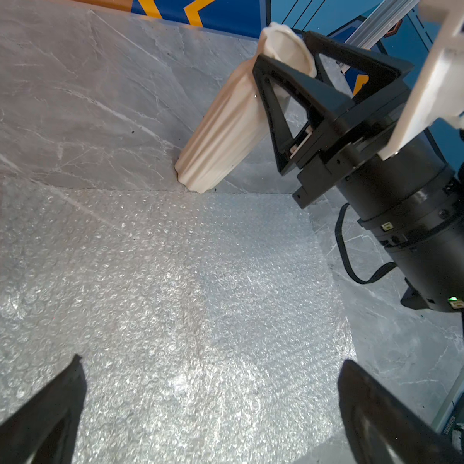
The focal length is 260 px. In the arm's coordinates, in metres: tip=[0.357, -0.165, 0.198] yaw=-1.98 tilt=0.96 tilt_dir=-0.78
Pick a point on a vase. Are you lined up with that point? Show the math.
Vase: at (223, 132)
Spot straight below the gripper: (128, 358)
Error right in the picture ≈ 0.051 m
Error up in the picture ≈ 0.197 m
Picture right, in the arm's axes = (cos(yaw), sin(yaw)) = (cos(-1.98), sin(-1.98)) = (-0.398, -0.917)
Picture up, in the arm's axes = (-sin(yaw), cos(yaw)) = (0.917, -0.398)
Move = error right × picture right + error up × picture up = 0.051 × (-0.398, -0.917) + 0.197 × (0.917, -0.398) = (0.160, -0.125) m
Target = tip + move = (0.357, -0.165) + (0.160, -0.125) = (0.517, -0.290) m
Length of the move = √(0.160² + (-0.125)²) = 0.203 m
Lined up (within 0.02 m)? 0.203 ≥ 0.02, so no
